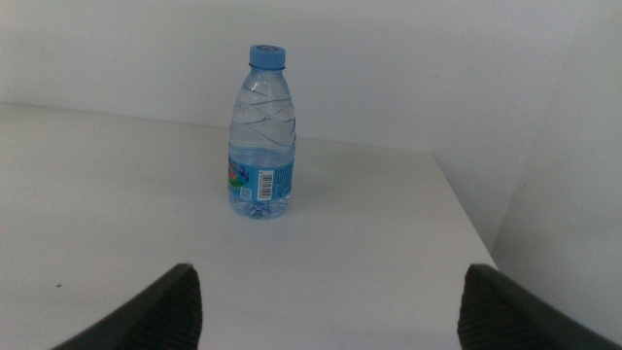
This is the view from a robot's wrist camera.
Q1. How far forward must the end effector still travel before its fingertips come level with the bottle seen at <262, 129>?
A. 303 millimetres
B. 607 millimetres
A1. A

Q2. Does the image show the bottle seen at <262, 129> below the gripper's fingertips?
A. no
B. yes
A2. A

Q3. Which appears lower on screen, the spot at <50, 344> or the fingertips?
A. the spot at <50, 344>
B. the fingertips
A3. A

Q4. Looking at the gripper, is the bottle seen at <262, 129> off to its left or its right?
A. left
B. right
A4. A

